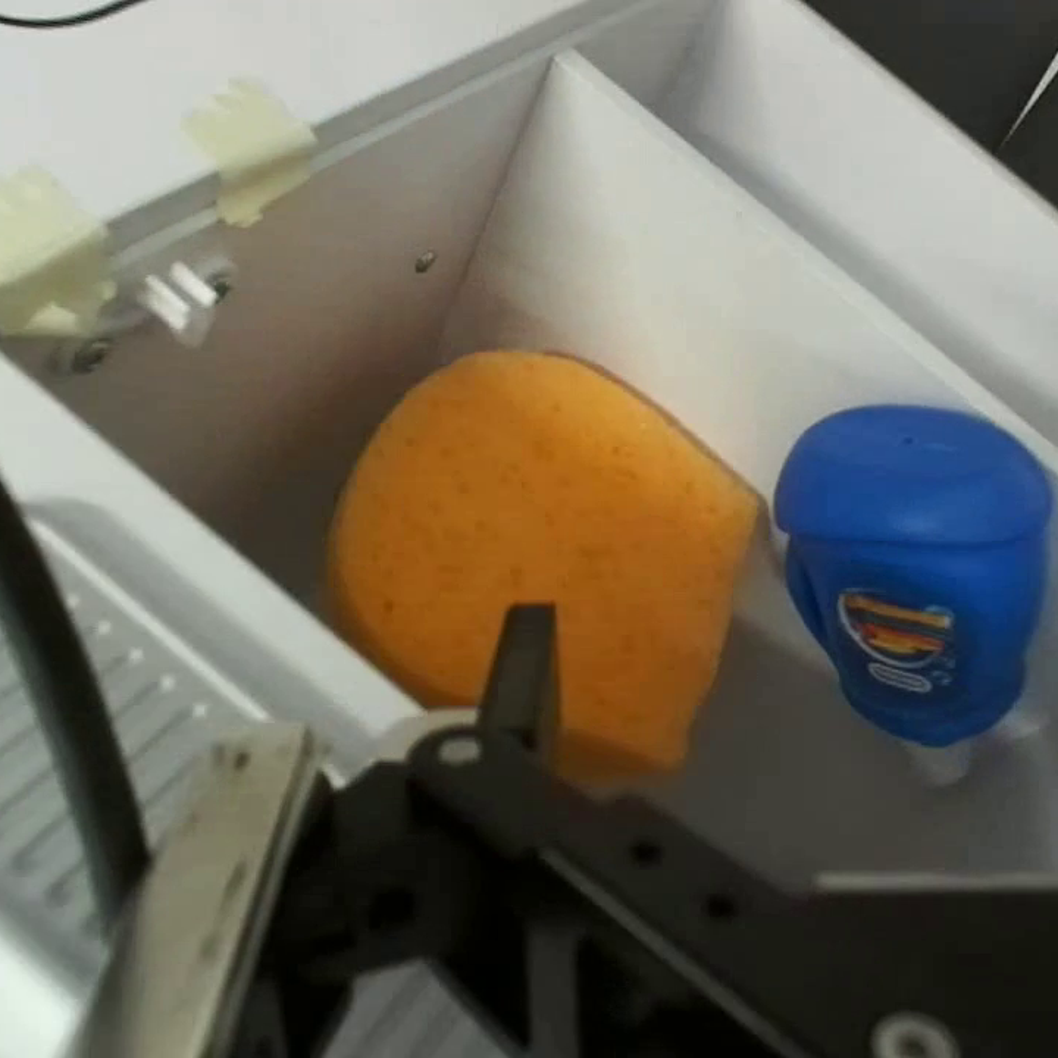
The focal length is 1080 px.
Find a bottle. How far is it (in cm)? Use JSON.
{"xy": [920, 588], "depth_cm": 26.2}
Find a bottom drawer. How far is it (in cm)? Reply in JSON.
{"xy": [619, 279], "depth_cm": 32.6}
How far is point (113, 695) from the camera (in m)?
0.141
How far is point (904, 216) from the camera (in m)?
0.387
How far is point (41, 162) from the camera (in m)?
0.190
